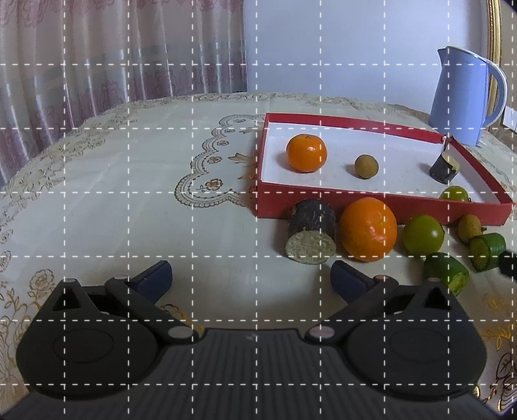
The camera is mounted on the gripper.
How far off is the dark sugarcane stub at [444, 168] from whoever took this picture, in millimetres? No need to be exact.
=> 229 millimetres
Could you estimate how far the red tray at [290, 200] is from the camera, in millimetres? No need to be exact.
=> 180 millimetres
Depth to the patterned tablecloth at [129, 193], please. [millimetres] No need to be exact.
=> 228 millimetres
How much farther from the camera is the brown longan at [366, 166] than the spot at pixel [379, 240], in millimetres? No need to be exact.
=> 89 millimetres
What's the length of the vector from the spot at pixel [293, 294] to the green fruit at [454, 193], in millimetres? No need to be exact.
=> 190 millimetres
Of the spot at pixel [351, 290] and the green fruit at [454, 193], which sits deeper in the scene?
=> the green fruit at [454, 193]
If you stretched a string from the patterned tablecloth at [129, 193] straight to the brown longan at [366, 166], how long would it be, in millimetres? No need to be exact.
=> 248 millimetres
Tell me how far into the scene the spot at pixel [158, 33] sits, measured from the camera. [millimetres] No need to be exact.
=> 698 millimetres
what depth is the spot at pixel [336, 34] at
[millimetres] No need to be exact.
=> 869 millimetres
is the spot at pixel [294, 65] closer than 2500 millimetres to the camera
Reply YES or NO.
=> YES
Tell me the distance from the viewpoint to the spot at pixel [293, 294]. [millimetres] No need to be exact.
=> 139 millimetres
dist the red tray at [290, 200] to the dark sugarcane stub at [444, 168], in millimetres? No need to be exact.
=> 222 millimetres
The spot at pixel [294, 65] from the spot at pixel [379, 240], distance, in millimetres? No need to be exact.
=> 1178 millimetres
